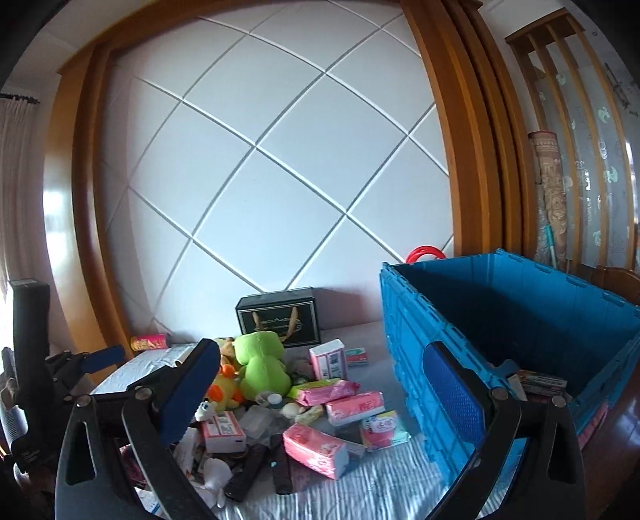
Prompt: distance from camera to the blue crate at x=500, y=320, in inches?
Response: That's 23.3 in.

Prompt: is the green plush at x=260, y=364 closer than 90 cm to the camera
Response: yes

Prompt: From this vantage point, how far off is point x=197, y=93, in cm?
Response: Somewhere near 72.0 cm.

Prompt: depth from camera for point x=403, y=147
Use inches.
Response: Its depth is about 33.4 in.

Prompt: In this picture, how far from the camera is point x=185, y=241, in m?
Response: Somewhere near 0.864 m.

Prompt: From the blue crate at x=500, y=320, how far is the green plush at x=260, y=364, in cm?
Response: 71.1 cm

